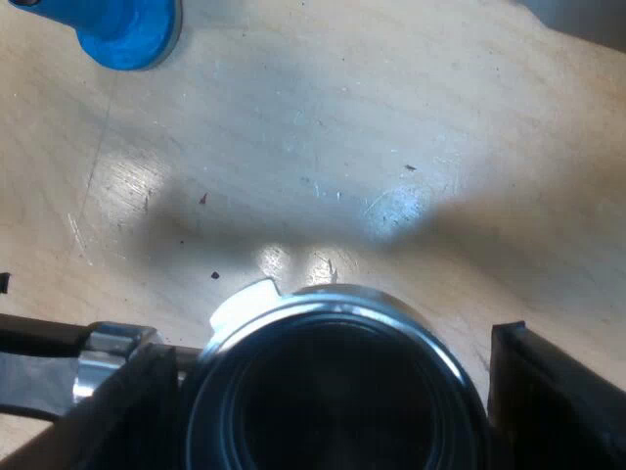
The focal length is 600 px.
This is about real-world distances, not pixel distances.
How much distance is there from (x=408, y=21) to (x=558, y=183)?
0.288 ft

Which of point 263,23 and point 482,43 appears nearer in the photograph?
point 482,43

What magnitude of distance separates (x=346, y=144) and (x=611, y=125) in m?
0.102

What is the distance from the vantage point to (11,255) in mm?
315

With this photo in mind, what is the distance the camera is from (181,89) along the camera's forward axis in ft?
0.902

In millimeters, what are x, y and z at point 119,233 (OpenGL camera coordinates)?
(-99, 6, -294)

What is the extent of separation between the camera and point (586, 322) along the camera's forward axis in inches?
9.28

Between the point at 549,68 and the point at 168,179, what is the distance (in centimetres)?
17.1

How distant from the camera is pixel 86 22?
0.780 feet

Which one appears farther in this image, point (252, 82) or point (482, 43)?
point (252, 82)

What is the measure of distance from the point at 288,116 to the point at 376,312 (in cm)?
17.1

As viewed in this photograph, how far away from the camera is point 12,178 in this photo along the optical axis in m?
0.309

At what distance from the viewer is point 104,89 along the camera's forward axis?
0.940ft

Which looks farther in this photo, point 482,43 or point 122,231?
point 122,231

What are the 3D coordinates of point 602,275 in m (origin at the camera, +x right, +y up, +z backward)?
(0.108, -0.011, -0.232)

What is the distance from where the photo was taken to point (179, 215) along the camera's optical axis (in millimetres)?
283

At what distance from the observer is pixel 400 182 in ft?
0.821
